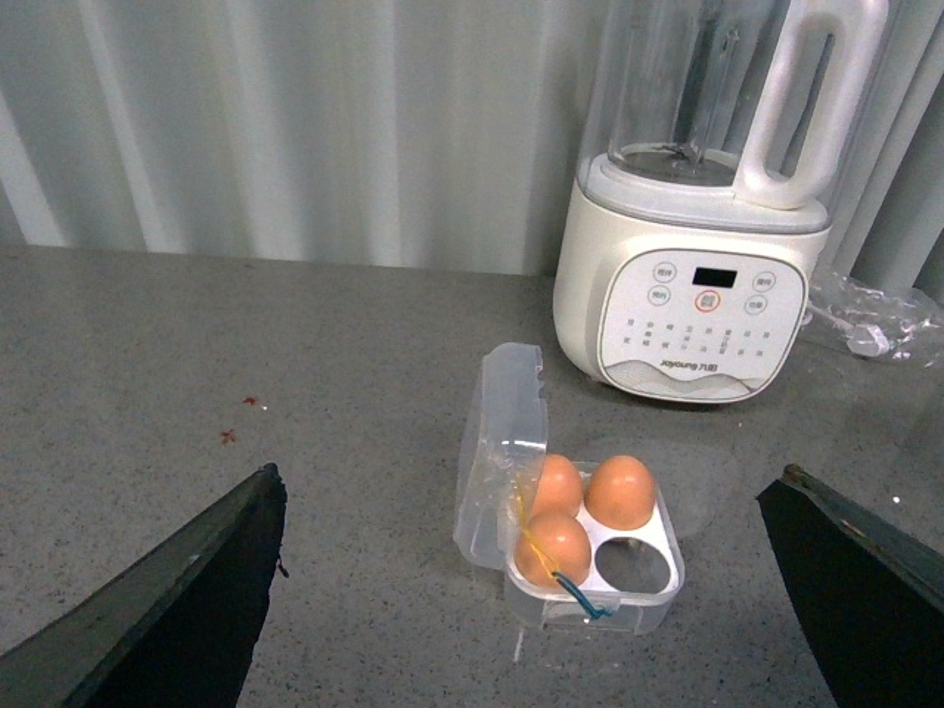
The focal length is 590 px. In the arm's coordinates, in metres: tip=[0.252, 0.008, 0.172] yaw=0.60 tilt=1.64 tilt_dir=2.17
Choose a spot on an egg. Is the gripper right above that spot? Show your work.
Egg: pixel (621, 490)
Where the gripper would land: below the image
Gap right in the image ≈ 0.087 m
Gap up in the image ≈ 0.200 m
Image right, in the arm's axes = (cos(yaw), sin(yaw)) = (cos(0.60), sin(0.60)) = (0.825, 0.565)
Image up, in the arm's axes = (-sin(yaw), cos(yaw)) = (-0.565, 0.825)
Move = gap right × image right + gap up × image up = 0.087 × (0.825, 0.565) + 0.200 × (-0.565, 0.825) = (-0.041, 0.214) m
Target = tip + move = (0.252, 0.008) + (-0.041, 0.214) = (0.211, 0.222) m
Distance to move = √((-0.041)² + 0.214²) = 0.218 m
Lined up (within 0.02 m)? 0.218 ≥ 0.02, so no
